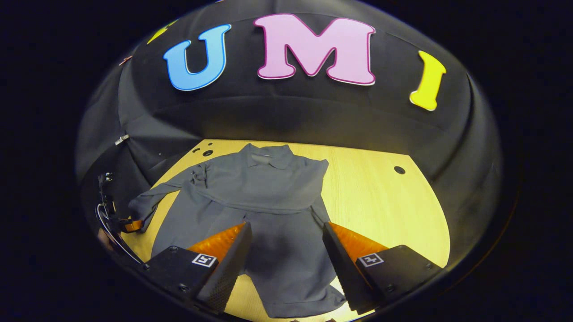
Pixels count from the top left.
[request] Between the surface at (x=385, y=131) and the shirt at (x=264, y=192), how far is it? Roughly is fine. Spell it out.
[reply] Fifty-four centimetres.
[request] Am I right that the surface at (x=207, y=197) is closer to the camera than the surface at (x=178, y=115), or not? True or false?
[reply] True.
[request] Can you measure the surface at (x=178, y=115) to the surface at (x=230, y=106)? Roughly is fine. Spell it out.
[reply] Thirty-seven centimetres.
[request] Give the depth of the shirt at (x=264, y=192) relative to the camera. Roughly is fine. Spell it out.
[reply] Forty centimetres.
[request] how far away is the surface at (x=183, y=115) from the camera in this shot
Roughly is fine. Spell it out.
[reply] Fifty-seven centimetres.
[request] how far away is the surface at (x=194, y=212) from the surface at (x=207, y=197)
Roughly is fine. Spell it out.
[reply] Seven centimetres.
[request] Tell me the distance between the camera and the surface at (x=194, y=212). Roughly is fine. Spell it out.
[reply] Thirty-two centimetres.
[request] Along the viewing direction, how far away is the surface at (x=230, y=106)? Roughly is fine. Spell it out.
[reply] Fifty centimetres.
